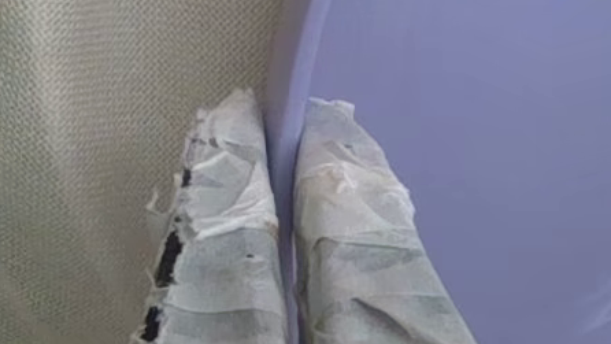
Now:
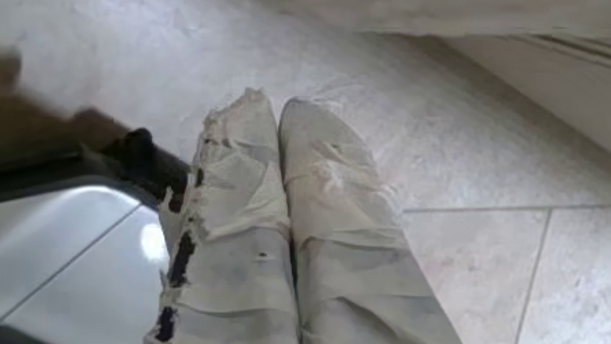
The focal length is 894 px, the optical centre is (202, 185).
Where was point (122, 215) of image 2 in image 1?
out of view
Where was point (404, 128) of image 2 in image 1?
hidden
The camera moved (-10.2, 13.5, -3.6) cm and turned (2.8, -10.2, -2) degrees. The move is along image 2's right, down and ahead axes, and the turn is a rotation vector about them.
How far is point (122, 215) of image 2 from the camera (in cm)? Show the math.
Same point in image 1: out of view, so can't triangulate
Depth by eye: about 45.4 cm
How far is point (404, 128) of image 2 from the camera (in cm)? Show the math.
Same point in image 1: hidden, so can't triangulate
Depth by eye: about 79.7 cm
